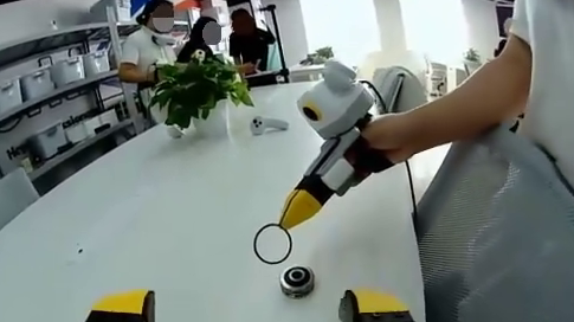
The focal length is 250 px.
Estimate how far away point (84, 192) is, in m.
0.683
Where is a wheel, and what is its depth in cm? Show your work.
Location: (295, 279)
Edge pixels: (279, 282), (314, 282)
Apparent size = 314 − 279 = 35 px
Actual size ≈ 4.0 cm
Depth = focal length × actual size / apparent size = 250 × 4.0 / 35 = 28.6 cm
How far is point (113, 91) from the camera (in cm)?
250.6
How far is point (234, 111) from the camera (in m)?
1.260
